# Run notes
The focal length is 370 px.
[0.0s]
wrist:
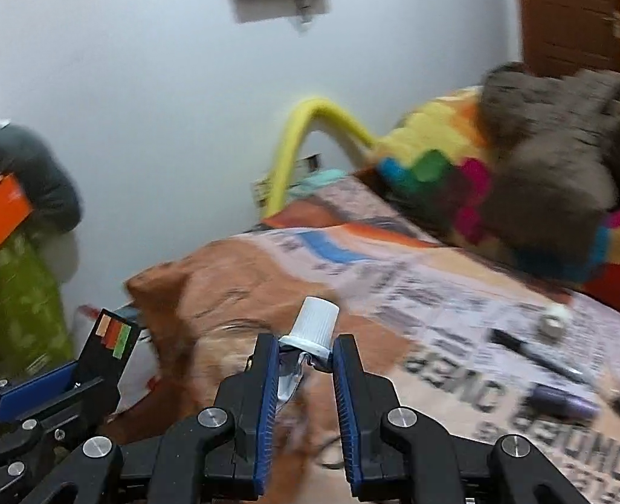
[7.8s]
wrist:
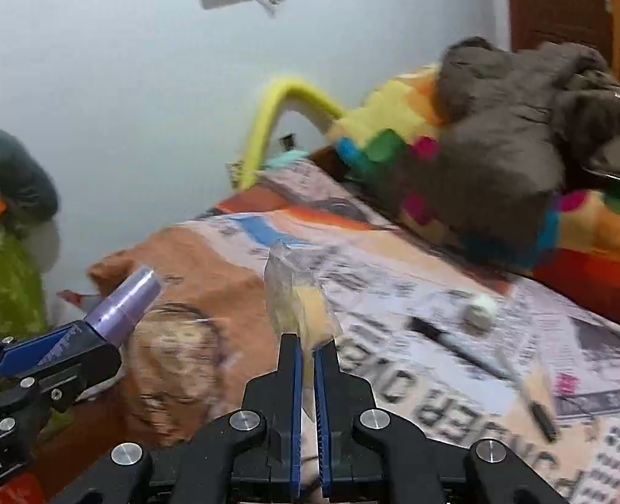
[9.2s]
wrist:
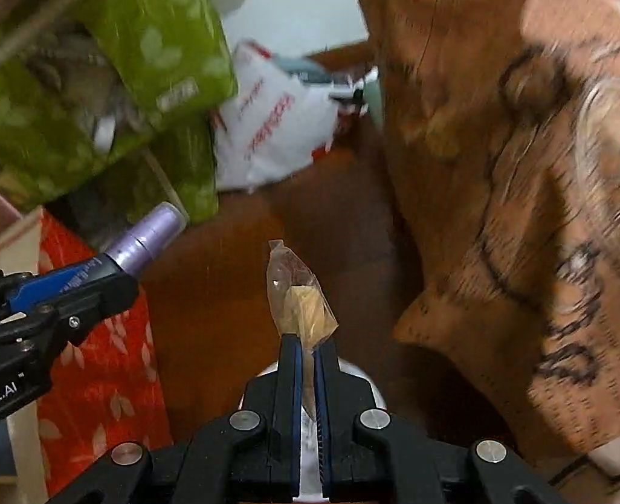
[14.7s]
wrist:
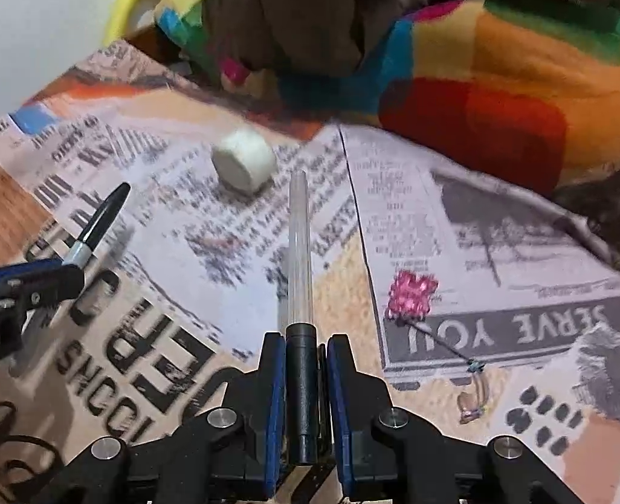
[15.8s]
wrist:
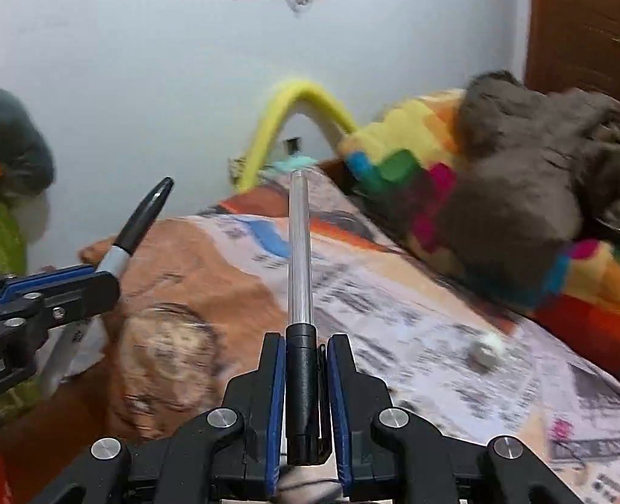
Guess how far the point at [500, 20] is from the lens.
194.1 centimetres
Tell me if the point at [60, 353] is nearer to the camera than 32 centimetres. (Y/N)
Y
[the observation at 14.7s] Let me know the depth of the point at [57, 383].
16.9 centimetres
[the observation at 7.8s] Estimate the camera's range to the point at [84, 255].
111.5 centimetres
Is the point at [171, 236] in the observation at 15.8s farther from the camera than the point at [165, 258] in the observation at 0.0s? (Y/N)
N
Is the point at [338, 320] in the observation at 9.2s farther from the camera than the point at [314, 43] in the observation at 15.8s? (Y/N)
N
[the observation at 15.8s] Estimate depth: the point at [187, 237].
53.2 centimetres
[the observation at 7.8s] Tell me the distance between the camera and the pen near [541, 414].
29.0 centimetres
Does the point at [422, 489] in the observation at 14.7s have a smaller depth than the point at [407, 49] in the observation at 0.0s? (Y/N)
Y
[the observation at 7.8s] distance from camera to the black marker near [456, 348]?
37.4 centimetres
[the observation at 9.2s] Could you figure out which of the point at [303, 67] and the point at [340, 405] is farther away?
The point at [303, 67]
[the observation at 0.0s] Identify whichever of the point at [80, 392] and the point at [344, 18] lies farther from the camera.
The point at [344, 18]
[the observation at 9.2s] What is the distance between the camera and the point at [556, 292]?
18.9 centimetres
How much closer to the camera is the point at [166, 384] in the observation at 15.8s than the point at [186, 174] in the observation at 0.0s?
77.8 centimetres
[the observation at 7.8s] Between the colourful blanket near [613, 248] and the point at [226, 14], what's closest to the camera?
The colourful blanket near [613, 248]
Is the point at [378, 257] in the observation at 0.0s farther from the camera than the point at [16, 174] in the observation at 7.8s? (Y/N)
N
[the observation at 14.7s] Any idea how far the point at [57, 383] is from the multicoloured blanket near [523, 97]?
38.6 centimetres
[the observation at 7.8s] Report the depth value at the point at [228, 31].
110.9 centimetres
